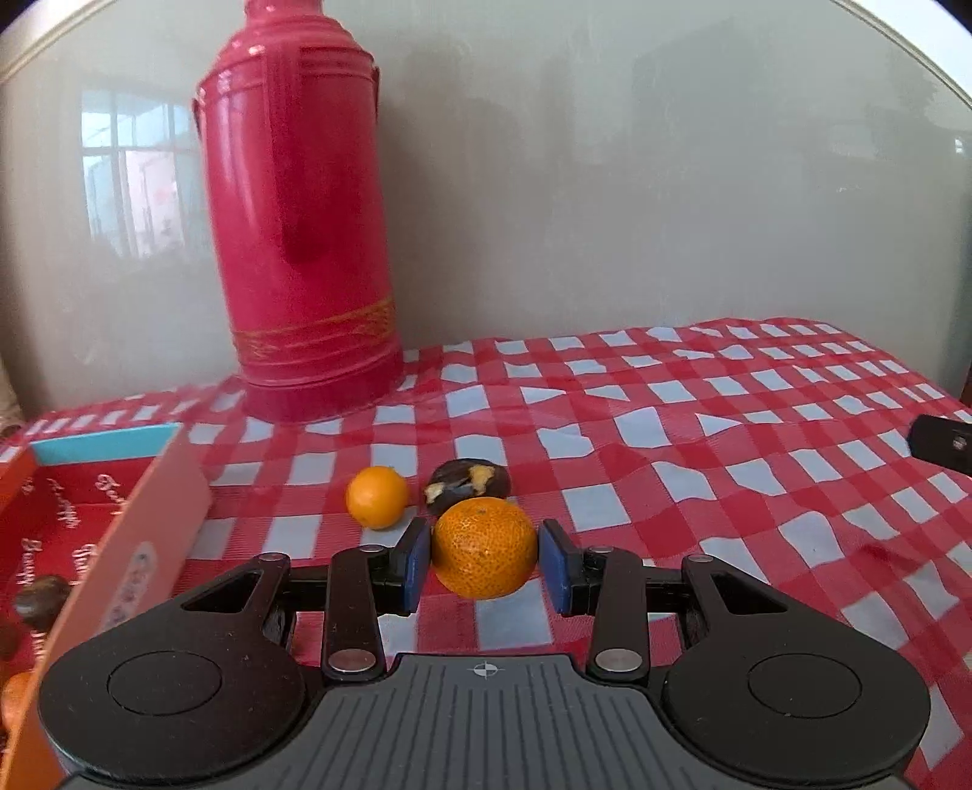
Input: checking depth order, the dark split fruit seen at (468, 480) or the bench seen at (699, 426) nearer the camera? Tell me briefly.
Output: The dark split fruit, I think.
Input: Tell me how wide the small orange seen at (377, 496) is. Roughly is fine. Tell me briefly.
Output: Around 0.03 meters across.
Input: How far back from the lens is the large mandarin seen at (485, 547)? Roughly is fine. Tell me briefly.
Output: Maybe 0.13 meters.
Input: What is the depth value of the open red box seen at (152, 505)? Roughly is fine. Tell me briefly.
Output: About 0.18 meters.
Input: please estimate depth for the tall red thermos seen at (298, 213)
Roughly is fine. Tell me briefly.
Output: Depth: 0.26 meters.
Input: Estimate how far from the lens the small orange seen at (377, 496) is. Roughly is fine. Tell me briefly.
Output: 0.22 meters or so.
